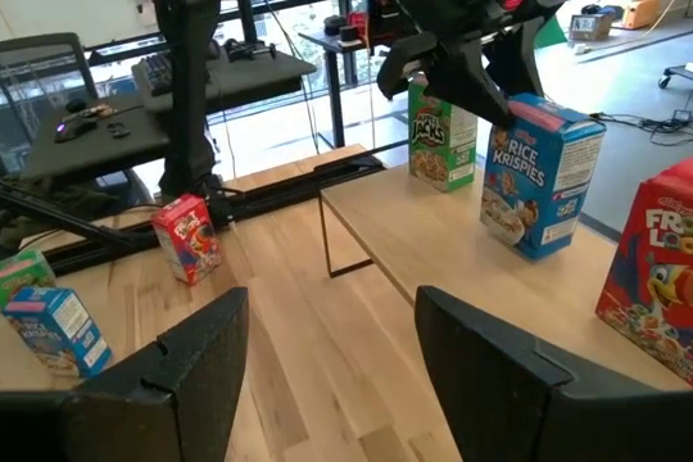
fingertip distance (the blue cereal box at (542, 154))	291 millimeters
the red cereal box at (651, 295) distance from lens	270 millimeters
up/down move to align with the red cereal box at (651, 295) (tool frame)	78 millimeters down
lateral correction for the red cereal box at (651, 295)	right
